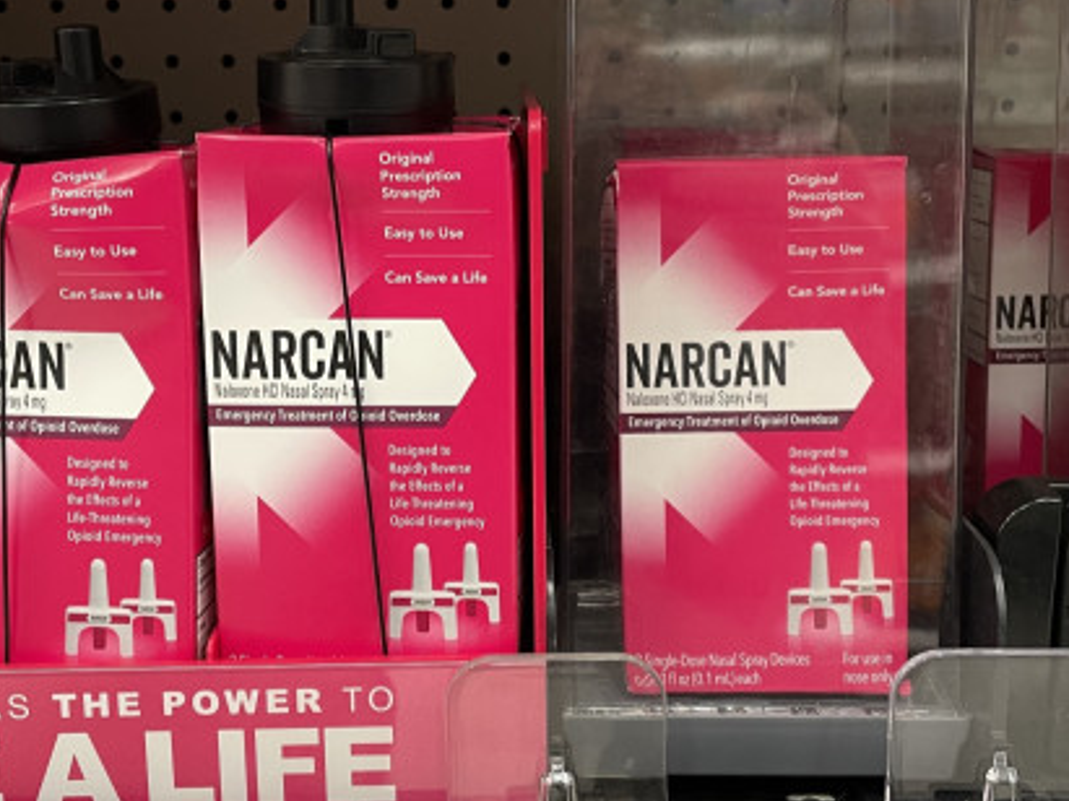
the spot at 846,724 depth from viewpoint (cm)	46.0
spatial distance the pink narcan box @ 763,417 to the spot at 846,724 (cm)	7.4
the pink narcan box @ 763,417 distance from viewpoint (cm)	45.5
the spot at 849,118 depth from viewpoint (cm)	48.4
